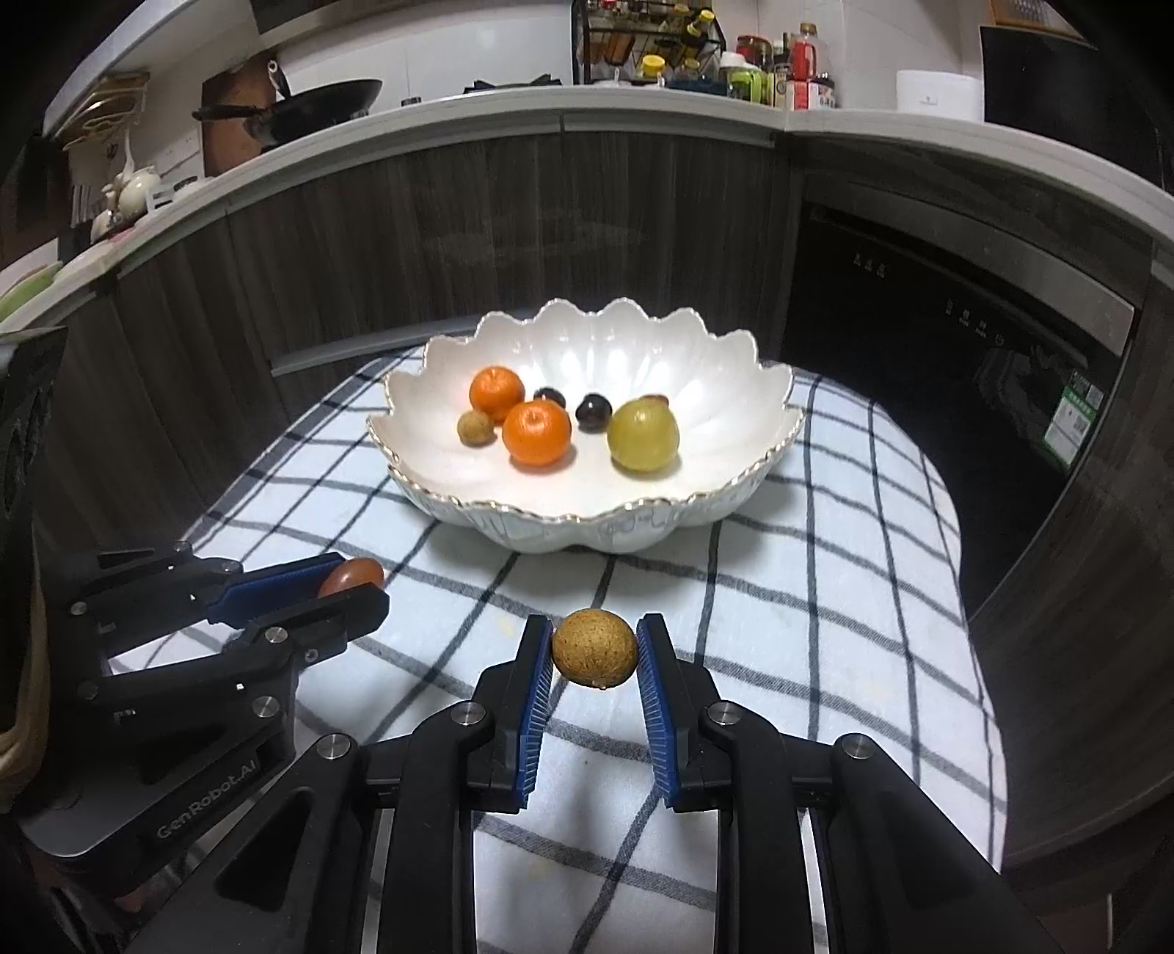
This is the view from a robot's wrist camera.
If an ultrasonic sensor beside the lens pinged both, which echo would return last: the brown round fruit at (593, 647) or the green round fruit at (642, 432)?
the green round fruit
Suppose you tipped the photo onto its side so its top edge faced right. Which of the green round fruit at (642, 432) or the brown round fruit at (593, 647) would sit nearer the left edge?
the brown round fruit
